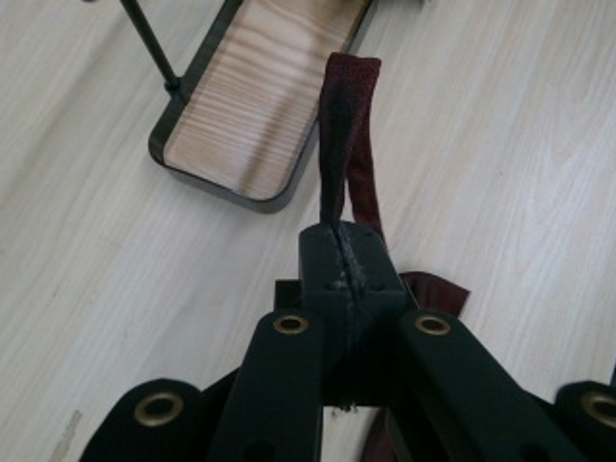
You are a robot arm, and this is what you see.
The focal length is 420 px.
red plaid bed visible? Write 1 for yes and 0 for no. 0
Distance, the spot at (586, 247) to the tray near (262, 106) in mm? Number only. 235
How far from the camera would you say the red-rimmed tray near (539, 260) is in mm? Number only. Red-rimmed tray not found
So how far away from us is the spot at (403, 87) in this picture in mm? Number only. 305
